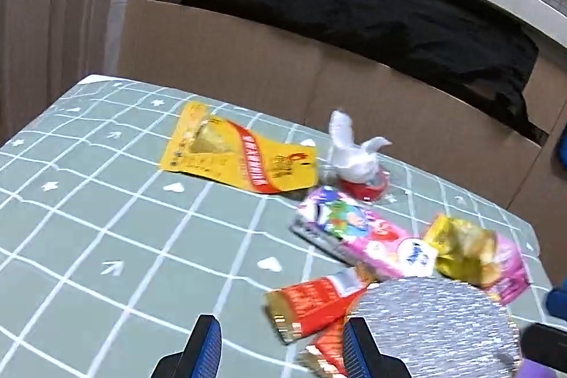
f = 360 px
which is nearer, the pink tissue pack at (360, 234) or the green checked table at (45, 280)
the green checked table
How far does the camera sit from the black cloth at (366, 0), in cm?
50.6 centimetres
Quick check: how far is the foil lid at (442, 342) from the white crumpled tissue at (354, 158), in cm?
18.3 centimetres
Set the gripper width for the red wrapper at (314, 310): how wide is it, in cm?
3.1 centimetres
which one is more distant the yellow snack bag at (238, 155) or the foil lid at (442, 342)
the yellow snack bag
